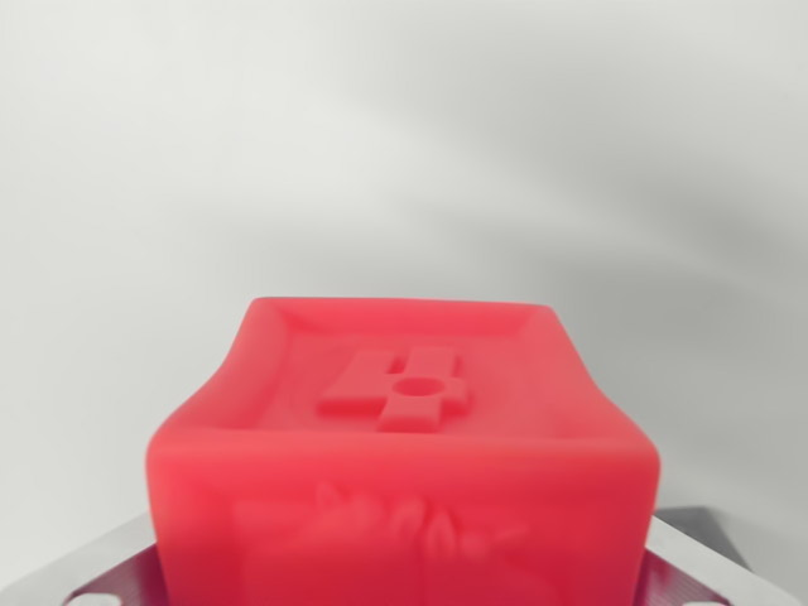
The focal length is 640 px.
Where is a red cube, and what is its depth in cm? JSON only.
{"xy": [376, 451], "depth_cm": 6.9}
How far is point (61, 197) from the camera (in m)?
0.249
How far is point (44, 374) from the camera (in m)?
0.269
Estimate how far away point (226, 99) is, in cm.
23.9
